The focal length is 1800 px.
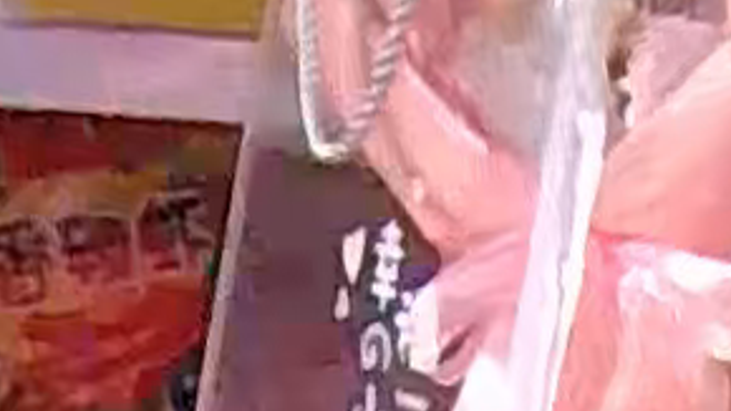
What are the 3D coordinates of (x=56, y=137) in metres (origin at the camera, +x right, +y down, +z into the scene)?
(-0.133, -0.029, 0.773)

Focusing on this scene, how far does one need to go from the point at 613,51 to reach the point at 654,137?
0.025 meters

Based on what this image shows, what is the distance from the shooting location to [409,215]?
492mm

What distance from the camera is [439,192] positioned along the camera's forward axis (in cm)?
49.3

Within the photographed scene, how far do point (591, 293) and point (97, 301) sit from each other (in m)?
0.375

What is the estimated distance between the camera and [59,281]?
0.797 m

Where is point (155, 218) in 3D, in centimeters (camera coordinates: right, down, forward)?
(-9.4, 0.6, 80.5)

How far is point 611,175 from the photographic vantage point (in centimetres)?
47.6

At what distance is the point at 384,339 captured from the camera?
1.441ft

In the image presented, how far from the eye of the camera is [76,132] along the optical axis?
0.763m

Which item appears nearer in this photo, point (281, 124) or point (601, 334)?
point (601, 334)

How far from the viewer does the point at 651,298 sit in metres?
0.466

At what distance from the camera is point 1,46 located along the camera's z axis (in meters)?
0.610

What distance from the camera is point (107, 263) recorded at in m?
0.800

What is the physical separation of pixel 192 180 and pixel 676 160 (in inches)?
13.09

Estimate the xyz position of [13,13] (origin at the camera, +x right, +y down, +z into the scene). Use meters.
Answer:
(-0.122, -0.067, 0.627)

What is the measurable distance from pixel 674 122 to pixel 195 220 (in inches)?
14.48

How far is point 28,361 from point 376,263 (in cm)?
38.3

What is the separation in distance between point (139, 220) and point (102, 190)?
22mm

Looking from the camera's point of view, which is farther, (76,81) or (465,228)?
(76,81)
